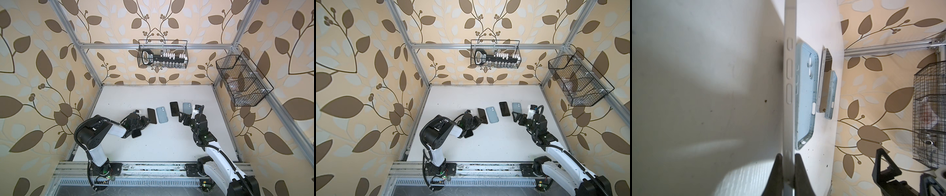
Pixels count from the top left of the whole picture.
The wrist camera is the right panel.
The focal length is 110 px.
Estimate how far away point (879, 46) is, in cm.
60.5
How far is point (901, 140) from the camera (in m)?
0.52
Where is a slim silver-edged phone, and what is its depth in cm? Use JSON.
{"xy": [790, 68], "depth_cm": 7.0}
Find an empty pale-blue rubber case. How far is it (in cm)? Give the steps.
Position in the image: (805, 102)
Endpoints: (806, 143), (807, 43)
Apparent size = sqrt((807 - 806)**2 + (143 - 43)**2) = 100 px
Physical size ~ 16.0 cm
Distance from the camera = focal length * physical size / apparent size = 110 * 16.0 / 100 = 17.6 cm
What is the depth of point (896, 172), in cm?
27.5
